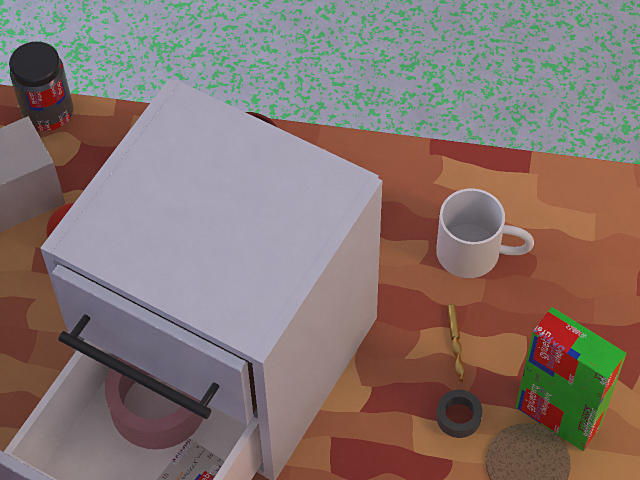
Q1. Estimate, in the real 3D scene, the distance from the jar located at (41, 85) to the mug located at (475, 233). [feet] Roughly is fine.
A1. Straight line: 2 feet.

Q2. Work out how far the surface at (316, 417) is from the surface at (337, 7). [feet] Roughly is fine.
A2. The distance is about 5 feet.

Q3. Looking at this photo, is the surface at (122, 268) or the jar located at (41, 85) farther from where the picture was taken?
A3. The farther one is the jar located at (41, 85).

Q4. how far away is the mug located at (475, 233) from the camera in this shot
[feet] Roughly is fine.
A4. About 6 feet.

